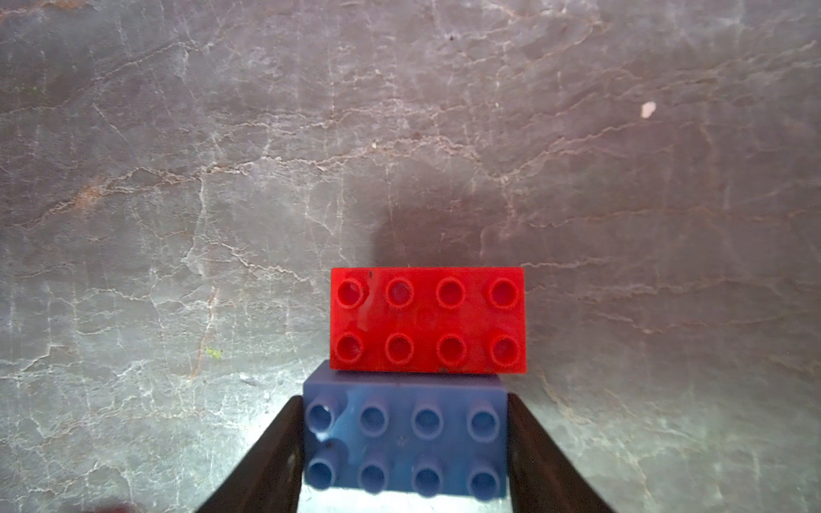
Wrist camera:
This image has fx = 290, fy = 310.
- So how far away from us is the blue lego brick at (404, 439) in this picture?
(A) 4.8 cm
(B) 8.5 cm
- (B)
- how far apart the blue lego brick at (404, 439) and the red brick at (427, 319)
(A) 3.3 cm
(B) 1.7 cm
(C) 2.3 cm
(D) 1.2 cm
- (A)
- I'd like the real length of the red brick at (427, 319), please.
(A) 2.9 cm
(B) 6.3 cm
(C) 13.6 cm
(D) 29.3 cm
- (B)
